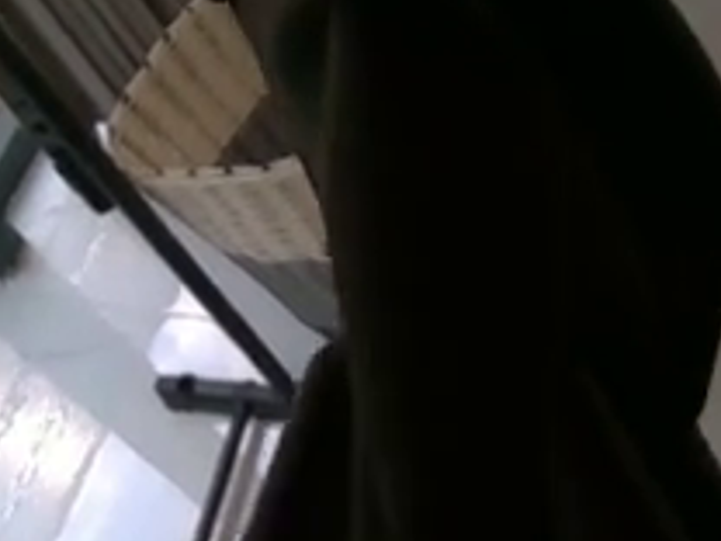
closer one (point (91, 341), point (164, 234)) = Point (164, 234)
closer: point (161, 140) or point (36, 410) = Point (161, 140)
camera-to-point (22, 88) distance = 38.0 in
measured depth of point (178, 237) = 45.3 in
